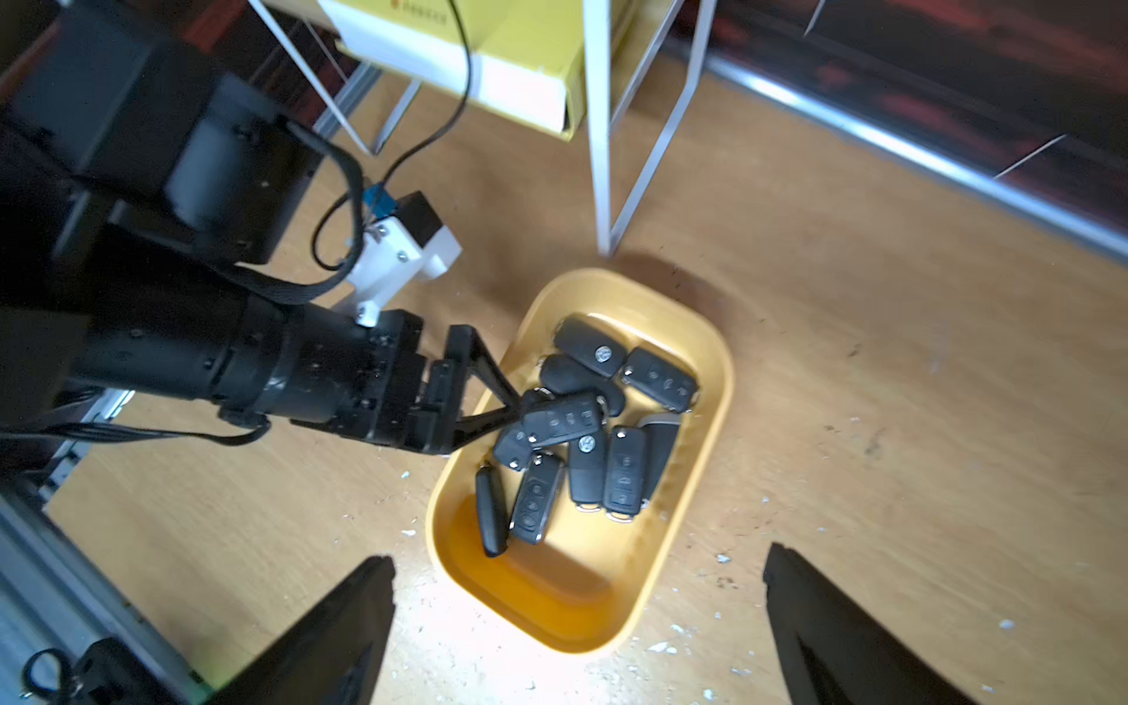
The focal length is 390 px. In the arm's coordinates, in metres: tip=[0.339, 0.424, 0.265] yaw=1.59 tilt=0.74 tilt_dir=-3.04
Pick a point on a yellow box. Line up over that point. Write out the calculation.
Yellow box: at (536, 586)
Spot straight below the gripper: (592, 499)
Offset right in the image ≈ -0.047 m
Offset up in the image ≈ -0.064 m
Image right, in the arm's axes = (cos(yaw), sin(yaw)) = (cos(1.59), sin(1.59)) = (-0.019, 1.000)
Image up, in the arm's axes = (-sin(yaw), cos(yaw)) = (-1.000, -0.019)
Move = offset right × image right + offset up × image up = -0.047 × (-0.019, 1.000) + (-0.064) × (-1.000, -0.019) = (0.065, -0.046) m
Target = tip + move = (0.339, 0.424) + (0.065, -0.046) = (0.404, 0.378) m
Distance to move = √(0.065² + (-0.046)²) = 0.080 m
Lined up before the move (within 0.02 m)? 0.080 ≥ 0.02, so no
